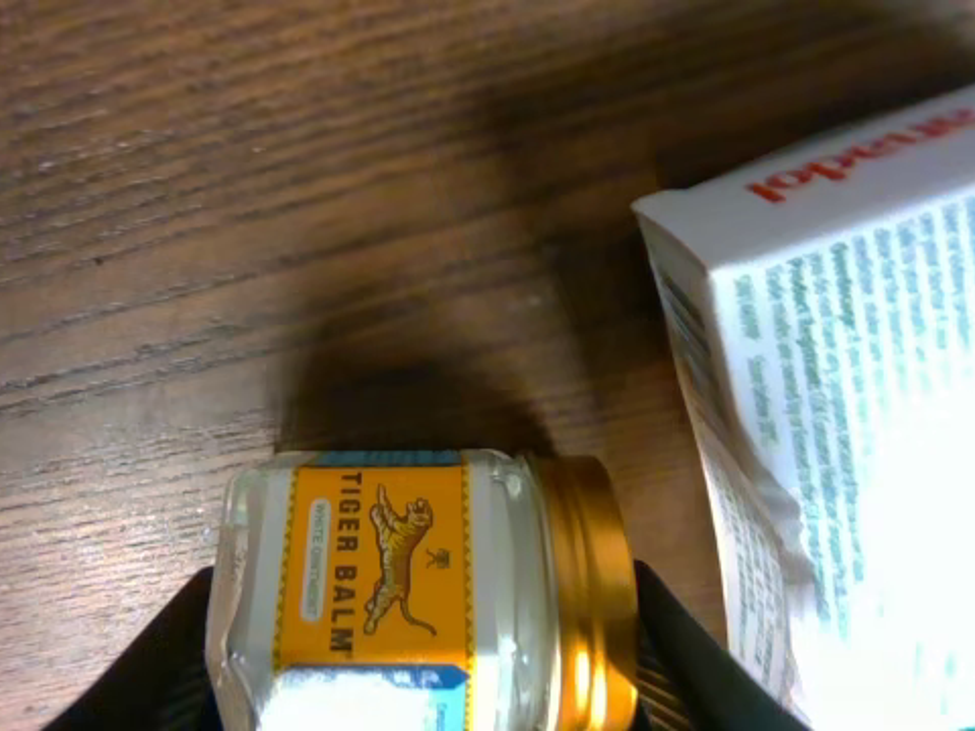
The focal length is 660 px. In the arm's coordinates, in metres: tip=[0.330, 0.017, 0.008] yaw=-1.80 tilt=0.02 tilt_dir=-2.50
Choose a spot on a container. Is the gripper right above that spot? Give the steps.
Container: pixel (425, 589)
Where the gripper would land: (424, 511)
Gap right in the picture ≈ 0.000 m
Gap up in the picture ≈ 0.017 m (measured in the arm's xy plane; from this camera angle, the point appears below the landing spot)
Picture right, in the arm's axes = (cos(yaw), sin(yaw)) = (cos(-1.80), sin(-1.80)) = (-0.227, -0.974)
Picture up, in the arm's axes = (-sin(yaw), cos(yaw)) = (0.974, -0.227)
Move = gap right × picture right + gap up × picture up = 0.000 × (-0.227, -0.974) + 0.017 × (0.974, -0.227) = (0.017, -0.004) m
Target = tip + move = (0.330, 0.017) + (0.017, -0.004) = (0.347, 0.013) m
Length of the move = √(0.017² + (-0.004)²) = 0.017 m
Lined up (within 0.02 m)? 0.017 < 0.02, so yes
